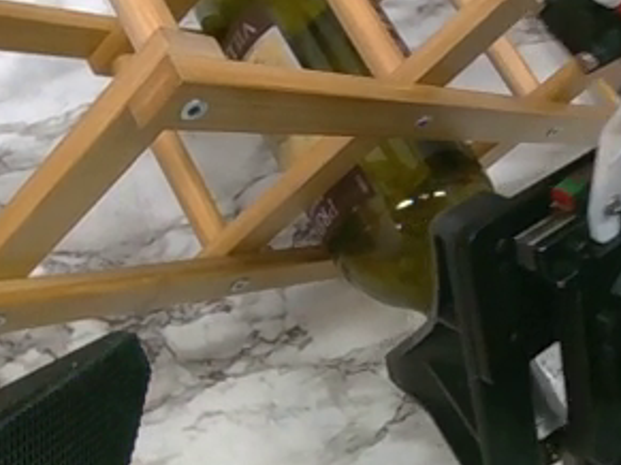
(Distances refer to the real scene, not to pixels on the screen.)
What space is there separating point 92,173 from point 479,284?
109 millimetres

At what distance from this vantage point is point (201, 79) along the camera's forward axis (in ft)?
0.764

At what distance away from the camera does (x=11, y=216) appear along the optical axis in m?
0.272

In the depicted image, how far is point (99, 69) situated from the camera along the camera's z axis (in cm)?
40.7

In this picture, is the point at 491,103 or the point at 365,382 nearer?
the point at 491,103

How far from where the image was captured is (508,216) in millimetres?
235

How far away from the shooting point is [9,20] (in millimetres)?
369

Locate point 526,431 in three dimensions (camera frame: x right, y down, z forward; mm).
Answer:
(65, 60, 271)

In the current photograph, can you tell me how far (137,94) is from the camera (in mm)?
237

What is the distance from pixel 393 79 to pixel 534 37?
23.1cm

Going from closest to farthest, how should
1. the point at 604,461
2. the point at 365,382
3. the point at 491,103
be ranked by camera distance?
the point at 604,461
the point at 491,103
the point at 365,382

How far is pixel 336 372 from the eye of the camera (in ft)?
1.458

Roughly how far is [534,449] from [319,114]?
0.120 metres

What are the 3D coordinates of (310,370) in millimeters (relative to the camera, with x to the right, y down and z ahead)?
(2, 66, 446)

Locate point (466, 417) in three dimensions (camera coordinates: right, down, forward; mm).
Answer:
(51, 60, 295)

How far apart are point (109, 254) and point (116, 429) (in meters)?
0.335

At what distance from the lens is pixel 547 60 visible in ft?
1.656

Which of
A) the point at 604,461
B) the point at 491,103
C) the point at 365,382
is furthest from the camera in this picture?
the point at 365,382

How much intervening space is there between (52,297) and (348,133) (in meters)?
0.106

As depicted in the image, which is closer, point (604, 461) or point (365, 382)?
point (604, 461)

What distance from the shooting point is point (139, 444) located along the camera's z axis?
0.435 meters

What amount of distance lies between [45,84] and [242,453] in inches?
8.63
